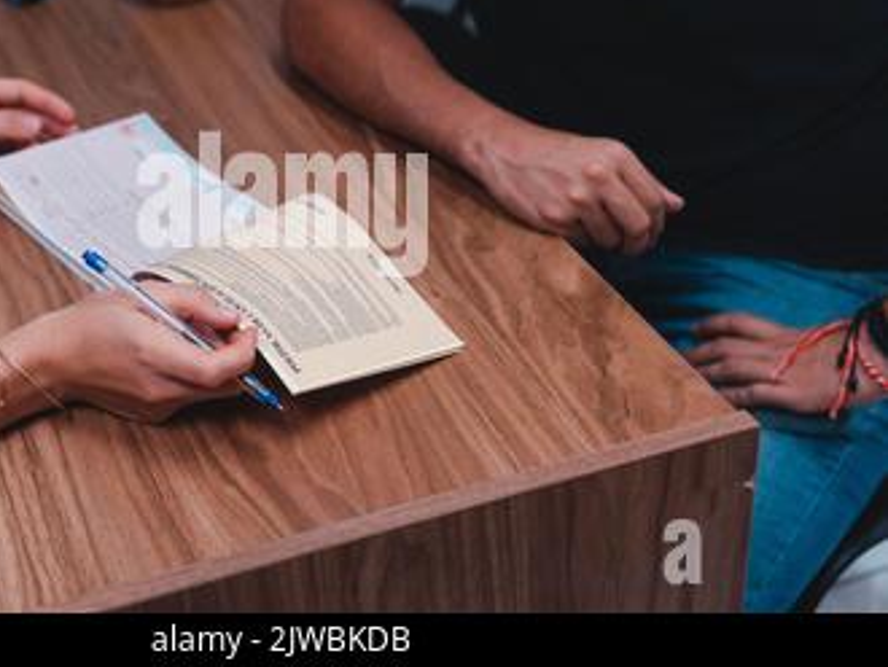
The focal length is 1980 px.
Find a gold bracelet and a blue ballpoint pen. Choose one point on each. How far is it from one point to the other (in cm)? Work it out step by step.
Gold bracelet: pixel (4, 391), depth ~ 100.0 cm
Blue ballpoint pen: pixel (173, 321), depth ~ 100.2 cm
Offset in the image plane ~ 9.3 cm
Depth offset = 100.2 - 100.0 = 0.2 cm
Total distance = sqrt(offset in the image plane**2 + depth offset**2) = sqrt(9.3**2 + 0.2**2) = 9.3 cm
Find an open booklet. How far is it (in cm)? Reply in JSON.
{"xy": [243, 256], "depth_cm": 106.8}
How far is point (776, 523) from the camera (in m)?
1.140
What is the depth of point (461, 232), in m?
1.127
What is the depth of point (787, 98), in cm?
125.5
